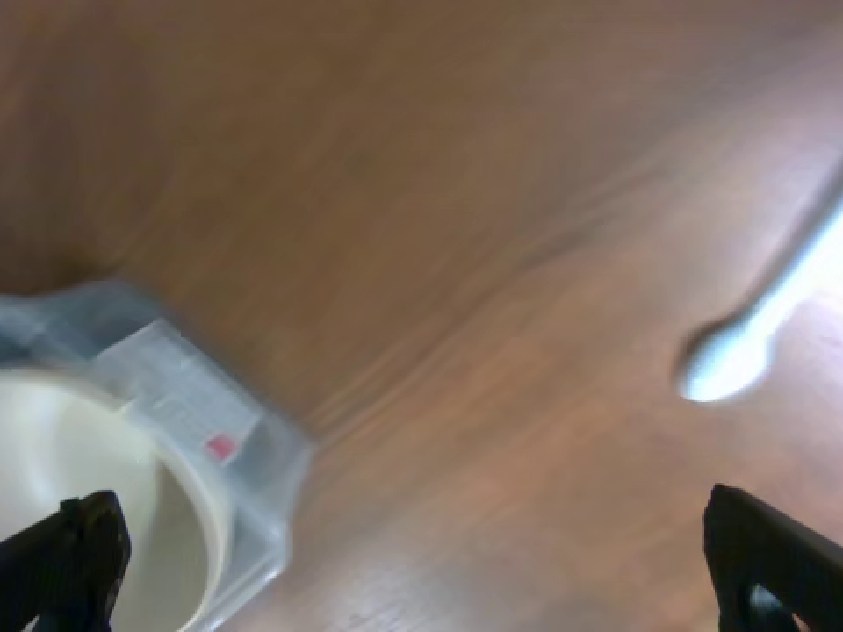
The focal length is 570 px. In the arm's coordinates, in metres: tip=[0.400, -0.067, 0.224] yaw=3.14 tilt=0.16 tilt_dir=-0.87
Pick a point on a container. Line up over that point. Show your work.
Container: at (95, 330)
Where the gripper would land: (447, 251)
Offset right in the image ~ -0.171 m
Offset up in the image ~ -0.031 m
Image right, in the arm's axes = (cos(yaw), sin(yaw)) = (cos(3.14), sin(3.14)) = (-1.000, 0.002)
Image up, in the arm's axes = (-sin(yaw), cos(yaw)) = (-0.002, -1.000)
Move = offset right * image right + offset up * image up = -0.171 * (-1.000, 0.002) + (-0.031) * (-0.002, -1.000) = (0.171, 0.031) m
Goal = tip + move = (0.400, -0.067) + (0.171, 0.031) = (0.571, -0.036) m
Length of the move = sqrt(0.171**2 + 0.031**2) = 0.174 m
Lined up to begin with (within 0.02 m)? 0.174 >= 0.02, so no
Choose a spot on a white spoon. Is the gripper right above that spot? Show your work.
White spoon: at (727, 362)
Where the gripper would land: (447, 251)
Offset right in the image ~ 0.155 m
Offset up in the image ~ -0.057 m
Image right, in the arm's axes = (cos(yaw), sin(yaw)) = (cos(3.14), sin(3.14)) = (-1.000, 0.002)
Image up, in the arm's axes = (-sin(yaw), cos(yaw)) = (-0.002, -1.000)
Move = offset right * image right + offset up * image up = 0.155 * (-1.000, 0.002) + (-0.057) * (-0.002, -1.000) = (-0.155, 0.057) m
Goal = tip + move = (0.400, -0.067) + (-0.155, 0.057) = (0.245, -0.010) m
Length of the move = sqrt((-0.155)**2 + 0.057**2) = 0.165 m
Lined up (within 0.02 m)? 0.165 >= 0.02, so no
